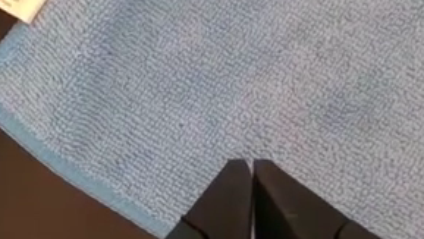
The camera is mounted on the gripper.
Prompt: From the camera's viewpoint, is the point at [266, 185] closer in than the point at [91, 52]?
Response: Yep

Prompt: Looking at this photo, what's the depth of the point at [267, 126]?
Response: 6.6 inches

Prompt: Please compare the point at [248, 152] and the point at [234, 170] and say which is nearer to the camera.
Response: The point at [234, 170]

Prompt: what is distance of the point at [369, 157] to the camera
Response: 6.5 inches

